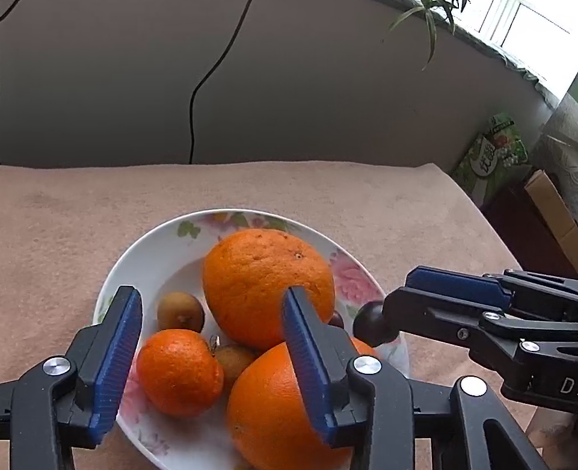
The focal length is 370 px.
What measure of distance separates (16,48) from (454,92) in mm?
706

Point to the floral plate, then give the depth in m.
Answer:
[122, 274], 0.179 m

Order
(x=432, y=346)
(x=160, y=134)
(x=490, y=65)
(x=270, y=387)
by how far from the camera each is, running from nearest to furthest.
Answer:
(x=270, y=387) → (x=432, y=346) → (x=160, y=134) → (x=490, y=65)

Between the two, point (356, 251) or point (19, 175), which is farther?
point (356, 251)

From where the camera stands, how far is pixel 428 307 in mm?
150

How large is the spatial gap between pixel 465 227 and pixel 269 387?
36.4 cm

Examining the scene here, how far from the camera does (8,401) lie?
57 millimetres

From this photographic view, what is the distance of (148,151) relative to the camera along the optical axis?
420 millimetres

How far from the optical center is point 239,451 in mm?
140

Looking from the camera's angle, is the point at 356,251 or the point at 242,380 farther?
the point at 356,251

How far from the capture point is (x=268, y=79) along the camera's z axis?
42.8cm

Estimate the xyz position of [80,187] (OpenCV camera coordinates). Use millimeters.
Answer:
(-152, -34, 240)

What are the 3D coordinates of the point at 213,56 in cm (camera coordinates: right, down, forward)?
(-7.8, -19.7, 36.8)

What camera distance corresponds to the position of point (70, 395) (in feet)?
0.218

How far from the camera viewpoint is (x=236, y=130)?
46.3 centimetres

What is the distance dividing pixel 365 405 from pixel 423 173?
441 mm

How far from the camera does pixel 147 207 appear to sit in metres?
0.253

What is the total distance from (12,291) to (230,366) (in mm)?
133
